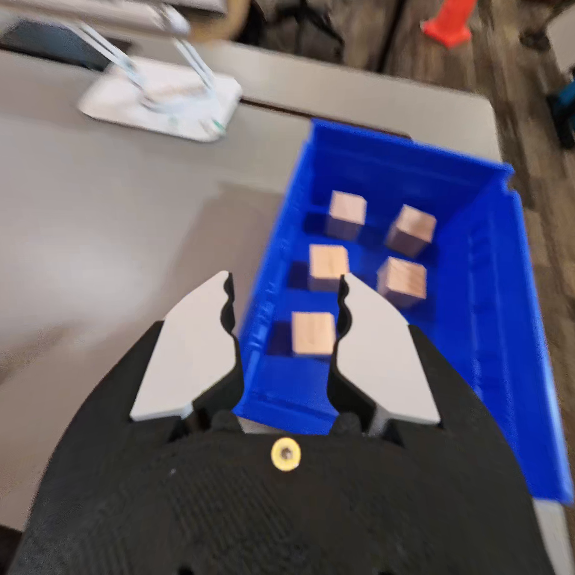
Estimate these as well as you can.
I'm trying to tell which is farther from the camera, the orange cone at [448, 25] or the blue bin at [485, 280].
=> The orange cone is the farther one.
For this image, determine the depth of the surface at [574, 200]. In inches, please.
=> Around 53.9 inches.
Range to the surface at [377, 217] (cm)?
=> That's 33.9 centimetres.
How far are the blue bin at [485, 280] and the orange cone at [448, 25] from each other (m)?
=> Estimated: 2.851 metres.
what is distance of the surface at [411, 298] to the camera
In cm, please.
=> Looks like 26.0 centimetres.
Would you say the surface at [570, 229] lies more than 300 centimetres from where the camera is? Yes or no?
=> no
